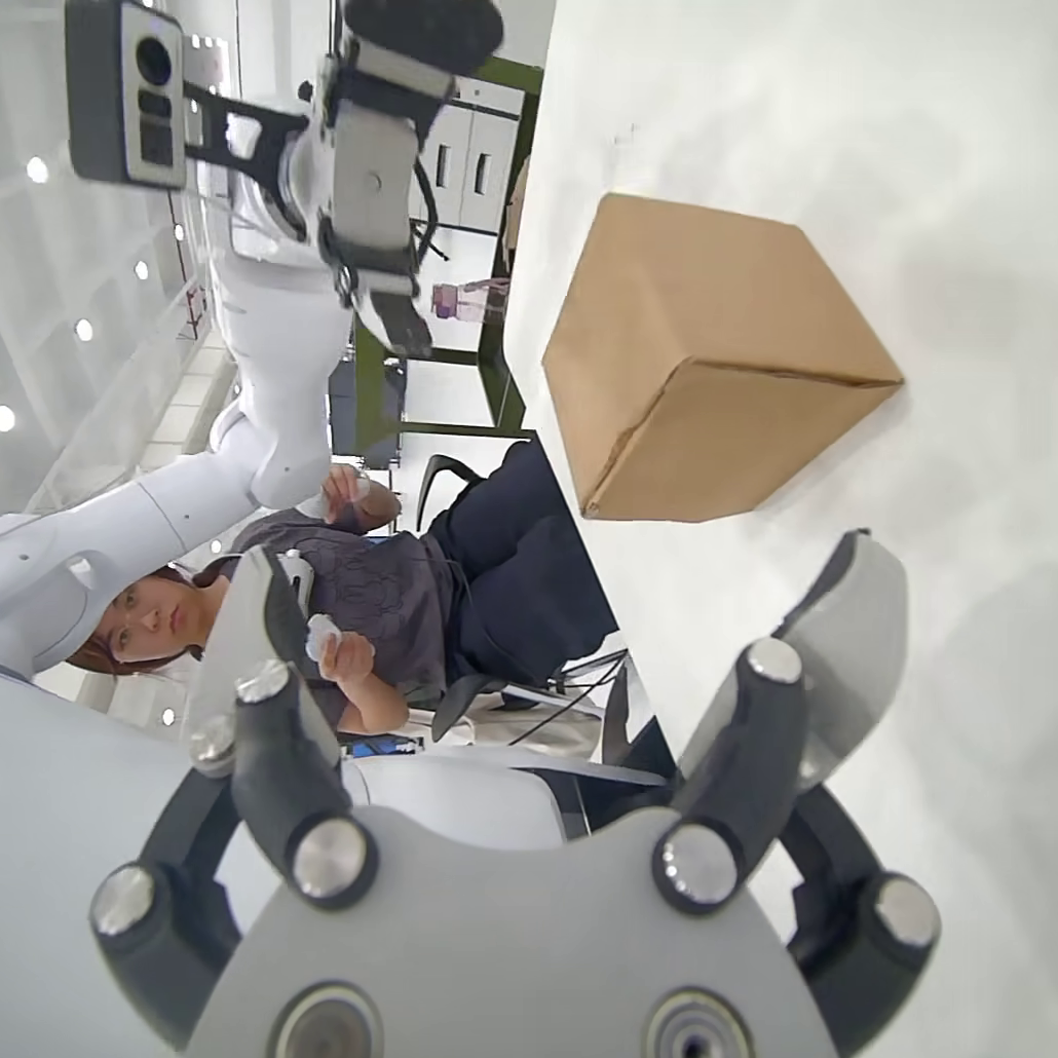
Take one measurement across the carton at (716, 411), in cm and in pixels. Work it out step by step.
True span ≈ 11.5 cm
Endpoints: (700, 522), (746, 215)
Apparent span = √((746 − 700)² + (522 − 215)²) = 310 px
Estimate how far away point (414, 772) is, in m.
0.446
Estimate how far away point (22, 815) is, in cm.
26.5
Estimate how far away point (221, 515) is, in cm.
52.8
